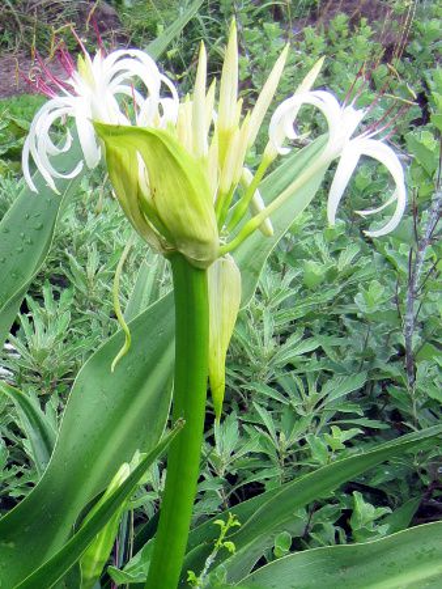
the flower cluster at pixel (196, 160) or the spot at pixel (287, 505) in front: The flower cluster at pixel (196, 160).
the green bract at pixel (162, 191) or the spot at pixel (258, 242) in front: The green bract at pixel (162, 191).
est. distance the flower cluster at pixel (196, 160) to the spot at pixel (181, 296): 3.8 inches.
the spot at pixel (203, 330) camera depth: 37.2 inches.
Euclidean the spot at pixel (258, 242)–the green bract at pixel (162, 191): 14.6 inches.
the spot at pixel (181, 296) observed depth: 36.9 inches.
